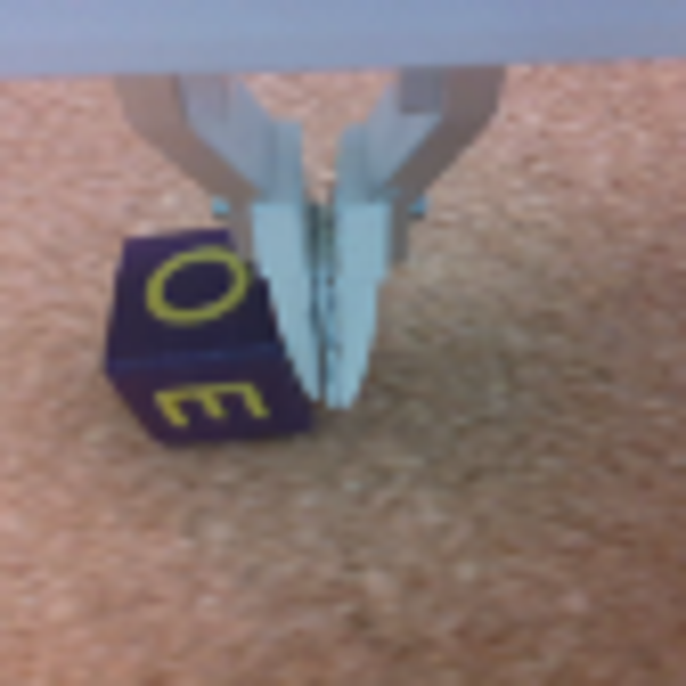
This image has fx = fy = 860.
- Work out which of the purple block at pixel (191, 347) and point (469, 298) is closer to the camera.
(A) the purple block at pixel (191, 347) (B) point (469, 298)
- (A)
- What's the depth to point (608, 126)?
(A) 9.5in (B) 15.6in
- (A)
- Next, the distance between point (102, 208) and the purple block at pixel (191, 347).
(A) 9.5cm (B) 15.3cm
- (A)
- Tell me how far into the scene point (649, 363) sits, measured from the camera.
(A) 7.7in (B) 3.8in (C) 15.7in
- (A)
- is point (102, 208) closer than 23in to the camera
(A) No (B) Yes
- (B)
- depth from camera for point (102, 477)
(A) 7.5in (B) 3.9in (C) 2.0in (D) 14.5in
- (A)
